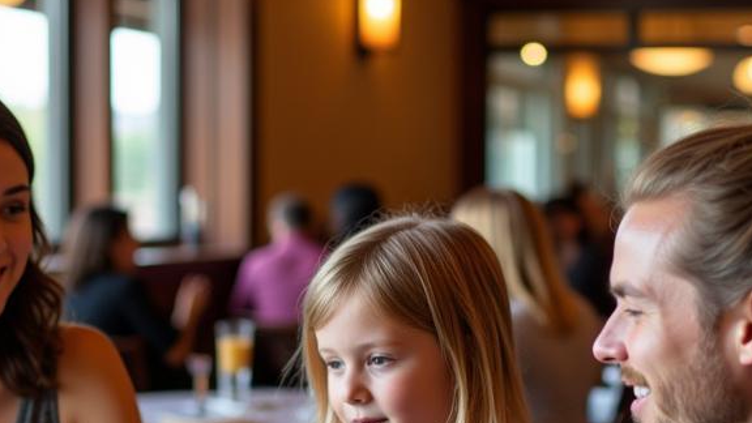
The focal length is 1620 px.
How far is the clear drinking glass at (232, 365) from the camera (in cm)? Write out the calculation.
Edges: (234, 319), (234, 401)
Physical size ≈ 23.5 cm
Size in the image = 401 - 319 = 82 px
Distance from the camera = focal length × physical size / size in the image = 1620 × 23.5 / 82 = 464.3 cm
